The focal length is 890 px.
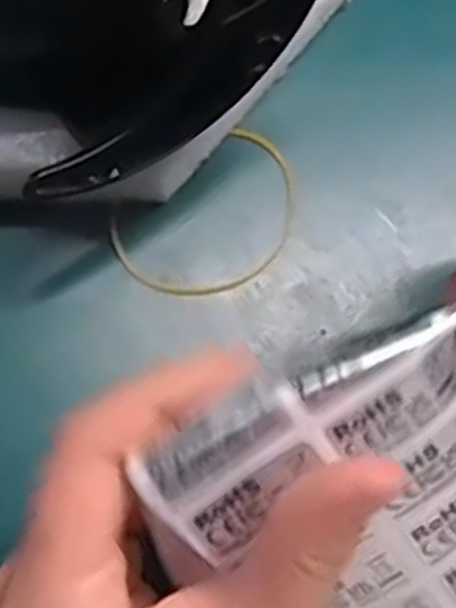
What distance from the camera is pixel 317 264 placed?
296 millimetres

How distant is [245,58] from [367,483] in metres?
0.123

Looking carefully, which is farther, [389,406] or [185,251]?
[185,251]

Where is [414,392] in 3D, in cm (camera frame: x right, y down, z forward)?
(3.8, 1.8, 19.4)

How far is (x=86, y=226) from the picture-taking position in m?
0.291

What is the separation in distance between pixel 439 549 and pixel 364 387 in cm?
5.1

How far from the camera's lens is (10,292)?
0.291m

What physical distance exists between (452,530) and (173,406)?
0.240ft

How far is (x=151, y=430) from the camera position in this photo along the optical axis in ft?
0.628

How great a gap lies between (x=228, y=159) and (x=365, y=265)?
58 mm

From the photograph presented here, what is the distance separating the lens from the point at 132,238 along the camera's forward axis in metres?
0.293

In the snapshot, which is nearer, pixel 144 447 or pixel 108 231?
pixel 144 447

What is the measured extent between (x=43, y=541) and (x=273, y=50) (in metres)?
0.142

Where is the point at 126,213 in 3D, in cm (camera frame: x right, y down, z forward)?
(-3.4, -3.0, 29.4)

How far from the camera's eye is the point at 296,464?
0.195m

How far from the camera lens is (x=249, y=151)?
0.303 metres

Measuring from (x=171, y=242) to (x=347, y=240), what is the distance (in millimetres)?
58

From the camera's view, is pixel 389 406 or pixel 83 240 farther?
pixel 83 240

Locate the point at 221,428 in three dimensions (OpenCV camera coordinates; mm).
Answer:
(-2, 25, 189)

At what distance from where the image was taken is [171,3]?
0.233 meters

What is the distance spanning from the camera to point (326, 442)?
194 millimetres
